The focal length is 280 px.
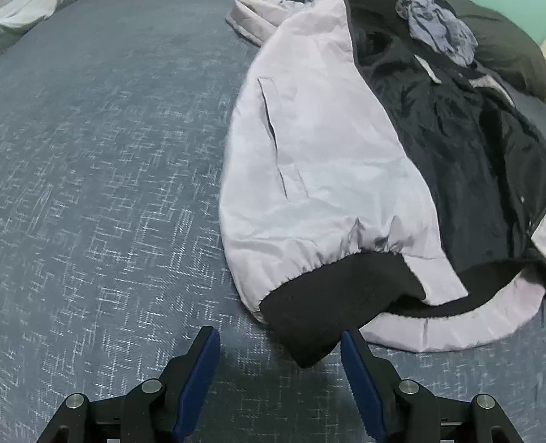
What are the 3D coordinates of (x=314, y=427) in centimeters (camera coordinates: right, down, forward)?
(2.7, 13.5, 14.3)

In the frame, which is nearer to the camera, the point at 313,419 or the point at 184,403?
the point at 184,403

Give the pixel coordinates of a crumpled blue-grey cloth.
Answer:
(438, 27)

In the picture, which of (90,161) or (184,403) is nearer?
(184,403)

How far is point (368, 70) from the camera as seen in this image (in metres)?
0.337

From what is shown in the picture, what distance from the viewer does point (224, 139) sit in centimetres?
25.6

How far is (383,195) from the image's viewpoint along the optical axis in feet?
0.713

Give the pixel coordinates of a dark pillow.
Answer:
[503, 48]

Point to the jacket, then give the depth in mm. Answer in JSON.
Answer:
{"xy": [322, 169], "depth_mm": 221}

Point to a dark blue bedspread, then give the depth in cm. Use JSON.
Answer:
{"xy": [76, 206], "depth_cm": 19.4}

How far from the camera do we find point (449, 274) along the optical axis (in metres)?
0.213

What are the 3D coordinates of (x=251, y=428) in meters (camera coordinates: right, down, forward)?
(-0.015, 0.131, 0.139)

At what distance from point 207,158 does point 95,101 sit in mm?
181

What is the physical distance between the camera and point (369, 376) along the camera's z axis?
0.080m

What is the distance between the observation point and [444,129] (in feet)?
1.118

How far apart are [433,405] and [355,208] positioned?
0.156m

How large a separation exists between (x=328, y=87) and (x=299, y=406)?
296 mm

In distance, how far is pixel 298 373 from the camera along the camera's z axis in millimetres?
162

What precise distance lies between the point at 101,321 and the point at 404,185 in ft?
0.893

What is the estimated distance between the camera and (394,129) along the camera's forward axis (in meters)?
0.282

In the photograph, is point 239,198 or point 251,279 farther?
point 239,198
